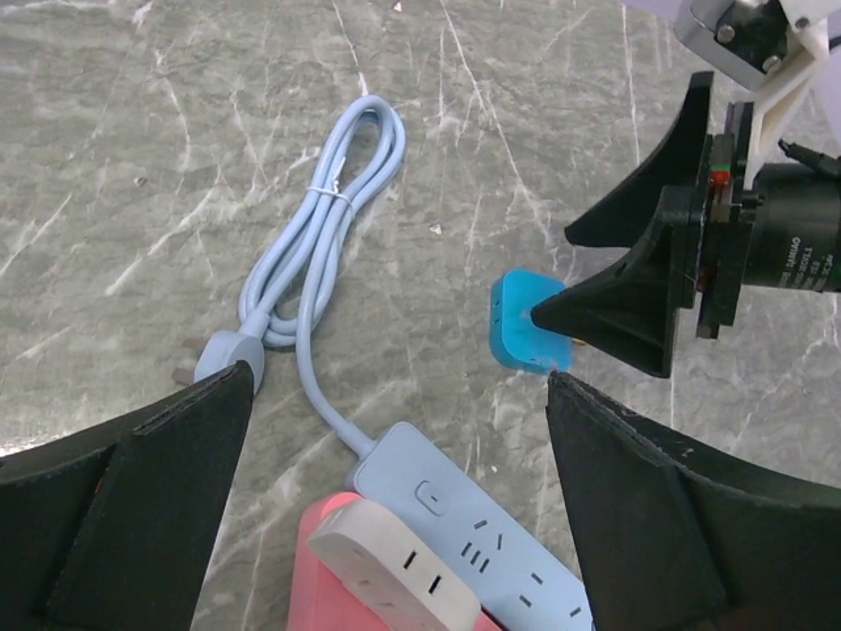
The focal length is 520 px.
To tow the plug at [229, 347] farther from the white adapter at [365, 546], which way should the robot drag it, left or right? Left.
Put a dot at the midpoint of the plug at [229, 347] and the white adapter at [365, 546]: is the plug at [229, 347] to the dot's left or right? Left.
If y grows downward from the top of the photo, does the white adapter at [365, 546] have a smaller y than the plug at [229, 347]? No.
